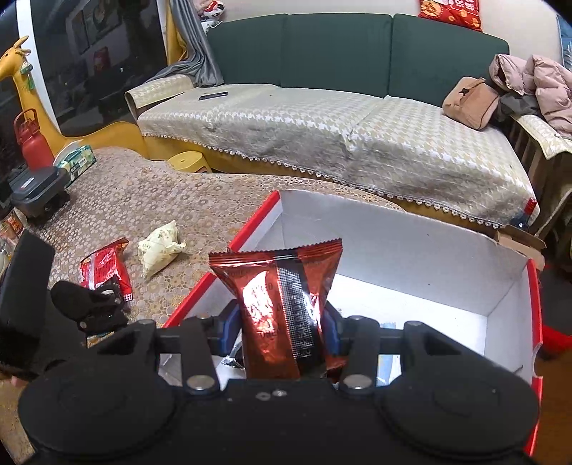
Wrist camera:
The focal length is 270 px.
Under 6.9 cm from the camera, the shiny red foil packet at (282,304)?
No
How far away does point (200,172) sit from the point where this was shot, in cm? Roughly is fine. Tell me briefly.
119 cm from the camera.
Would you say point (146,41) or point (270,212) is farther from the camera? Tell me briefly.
Point (146,41) lies farther out.
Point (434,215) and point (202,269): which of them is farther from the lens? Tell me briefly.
That would be point (434,215).
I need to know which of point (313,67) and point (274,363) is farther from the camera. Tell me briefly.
My answer is point (313,67).
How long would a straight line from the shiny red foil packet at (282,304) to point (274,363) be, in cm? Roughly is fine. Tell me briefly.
It comes to 3 cm.
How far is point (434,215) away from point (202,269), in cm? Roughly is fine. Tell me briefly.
I'd say 77 cm.
